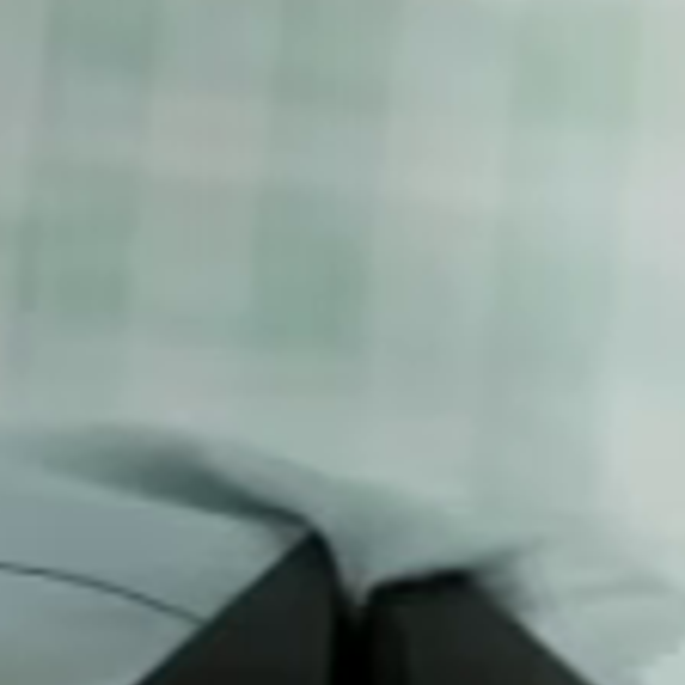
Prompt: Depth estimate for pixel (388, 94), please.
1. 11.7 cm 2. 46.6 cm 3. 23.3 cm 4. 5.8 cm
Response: 2

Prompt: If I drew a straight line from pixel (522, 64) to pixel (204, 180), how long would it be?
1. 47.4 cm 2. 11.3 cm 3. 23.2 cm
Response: 2

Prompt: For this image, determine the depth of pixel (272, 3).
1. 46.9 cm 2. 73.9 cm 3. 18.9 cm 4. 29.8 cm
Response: 1

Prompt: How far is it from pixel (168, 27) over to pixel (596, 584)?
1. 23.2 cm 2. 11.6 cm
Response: 1

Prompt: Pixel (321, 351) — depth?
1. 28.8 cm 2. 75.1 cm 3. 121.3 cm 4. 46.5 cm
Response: 4

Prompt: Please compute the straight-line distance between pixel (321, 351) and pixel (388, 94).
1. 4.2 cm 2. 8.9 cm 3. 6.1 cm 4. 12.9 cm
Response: 2

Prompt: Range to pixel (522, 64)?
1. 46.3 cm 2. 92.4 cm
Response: 1

